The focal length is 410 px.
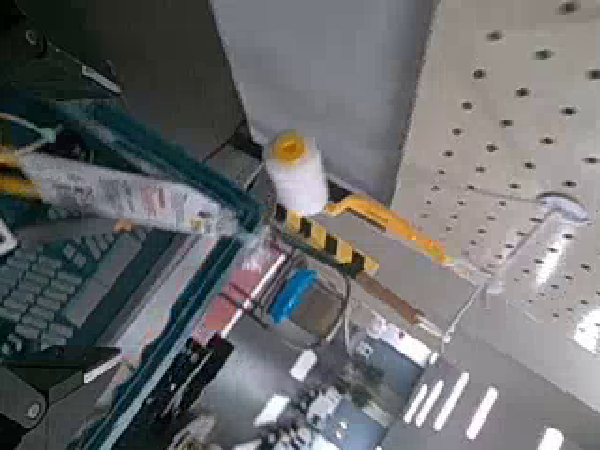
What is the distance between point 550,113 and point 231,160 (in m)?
0.429

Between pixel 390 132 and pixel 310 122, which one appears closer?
pixel 390 132

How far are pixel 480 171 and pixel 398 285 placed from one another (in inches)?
86.08

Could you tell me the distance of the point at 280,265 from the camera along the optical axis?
9.793ft

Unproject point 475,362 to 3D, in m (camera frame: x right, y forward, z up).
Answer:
(1.049, 2.399, -0.827)

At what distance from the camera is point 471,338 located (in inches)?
84.36

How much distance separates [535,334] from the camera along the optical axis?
1990mm

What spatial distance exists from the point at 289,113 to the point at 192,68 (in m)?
0.127

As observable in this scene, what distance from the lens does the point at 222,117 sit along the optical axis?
583mm

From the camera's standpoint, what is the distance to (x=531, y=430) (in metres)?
3.046

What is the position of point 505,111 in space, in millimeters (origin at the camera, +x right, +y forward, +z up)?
(139, 272, 77)

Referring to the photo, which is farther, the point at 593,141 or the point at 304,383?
the point at 304,383

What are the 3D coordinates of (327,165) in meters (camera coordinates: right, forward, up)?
(0.038, 0.566, 0.082)

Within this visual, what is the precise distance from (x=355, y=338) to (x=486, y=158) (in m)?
3.752

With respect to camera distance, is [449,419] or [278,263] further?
[449,419]

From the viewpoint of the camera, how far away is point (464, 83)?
0.905ft

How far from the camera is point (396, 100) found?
0.377 meters

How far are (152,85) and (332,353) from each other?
12.446ft

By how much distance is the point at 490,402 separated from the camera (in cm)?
334.4

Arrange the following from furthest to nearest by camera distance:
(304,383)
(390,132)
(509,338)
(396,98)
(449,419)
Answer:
(304,383) → (449,419) → (509,338) → (390,132) → (396,98)

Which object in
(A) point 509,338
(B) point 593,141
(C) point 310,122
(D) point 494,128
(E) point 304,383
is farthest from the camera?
(E) point 304,383

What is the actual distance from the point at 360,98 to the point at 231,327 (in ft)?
11.830

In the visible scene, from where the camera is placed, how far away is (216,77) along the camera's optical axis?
52.6cm
